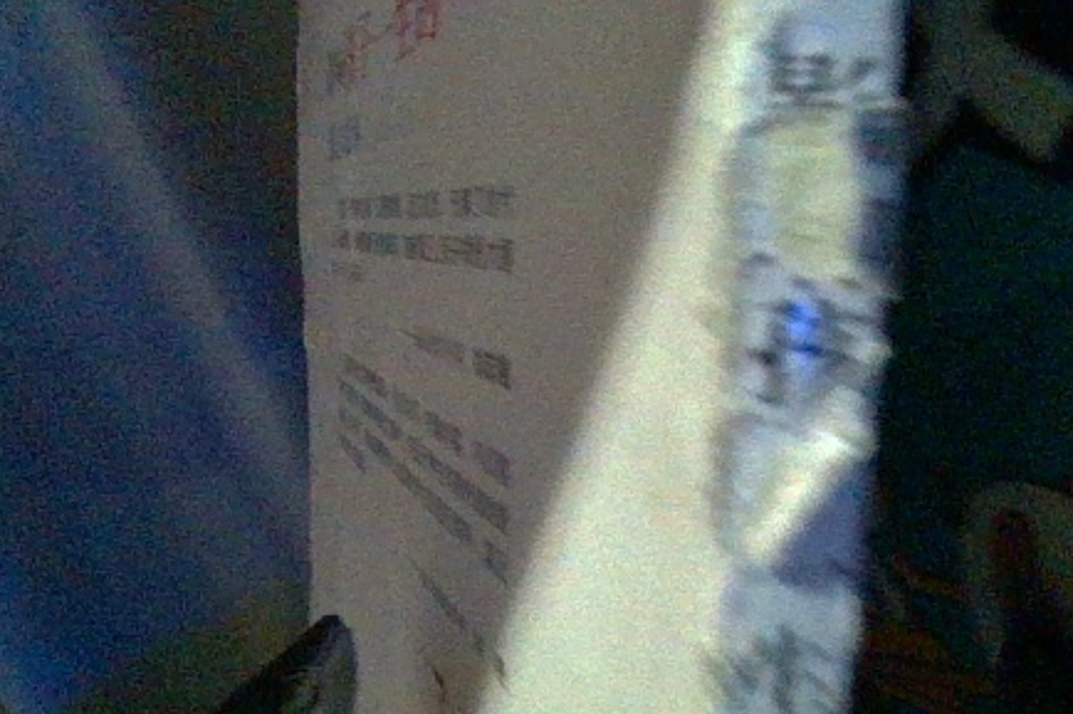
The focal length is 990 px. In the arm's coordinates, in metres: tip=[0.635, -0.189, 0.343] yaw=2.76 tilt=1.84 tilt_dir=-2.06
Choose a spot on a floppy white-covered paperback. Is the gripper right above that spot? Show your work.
Floppy white-covered paperback: pixel (537, 339)
Spot straight below the gripper: (668, 658)
Offset right in the image ≈ 0.000 m
Offset up in the image ≈ -0.018 m, after correcting for the viewing angle (in raw pixels, the point is above the landing spot)
Image right, in the arm's axes = (cos(yaw), sin(yaw)) = (cos(2.76), sin(2.76)) = (-0.928, 0.372)
Image up, in the arm's axes = (-sin(yaw), cos(yaw)) = (-0.372, -0.928)
Move = offset right · image right + offset up · image up = 0.000 · (-0.928, 0.372) + (-0.018) · (-0.372, -0.928) = (0.007, 0.017) m
Goal = tip + move = (0.635, -0.189) + (0.007, 0.017) = (0.642, -0.172) m
Distance to move = √(0.007² + 0.017²) = 0.018 m
Lined up (within 0.02 m)? 0.018 < 0.02, so yes
